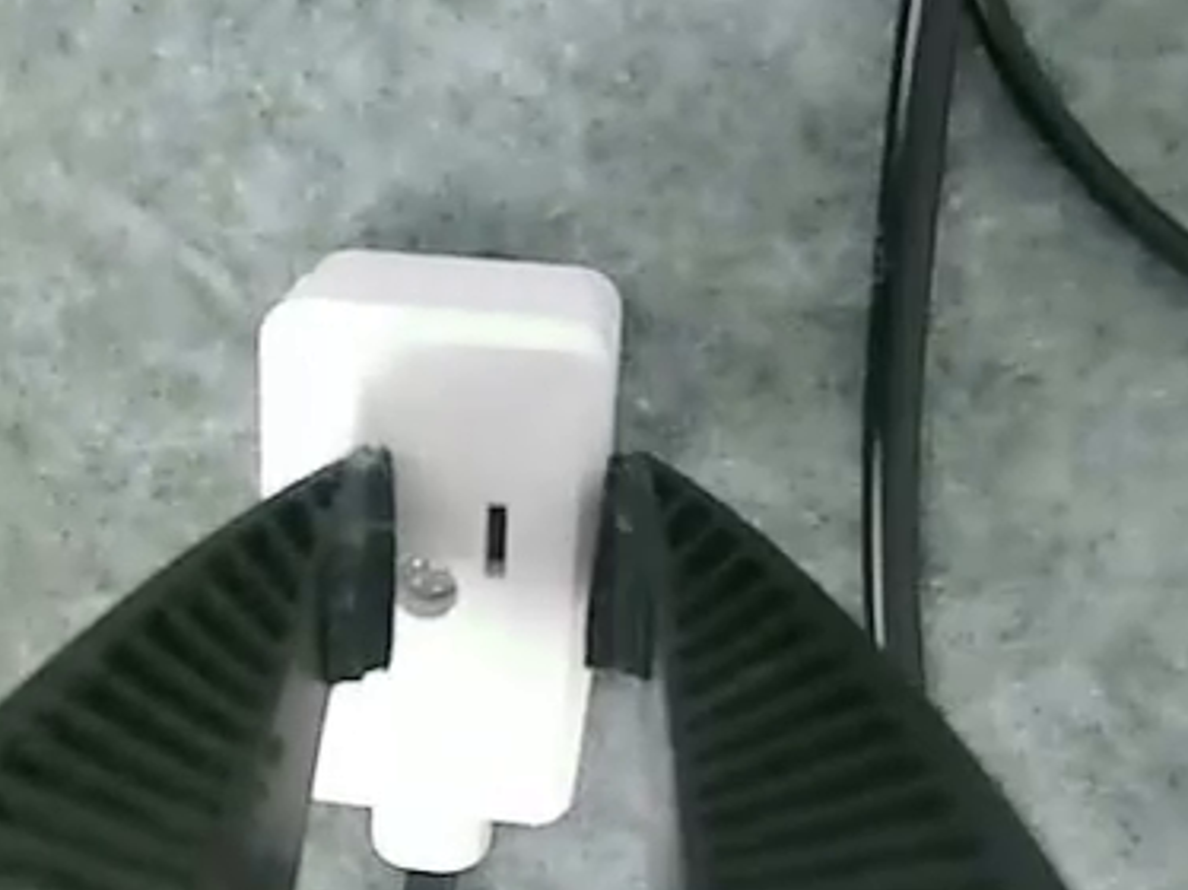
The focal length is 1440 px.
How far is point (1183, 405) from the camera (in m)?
0.142
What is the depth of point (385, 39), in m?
0.139
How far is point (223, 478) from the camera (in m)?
0.152
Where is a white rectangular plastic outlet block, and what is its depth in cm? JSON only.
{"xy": [474, 367], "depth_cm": 12.2}
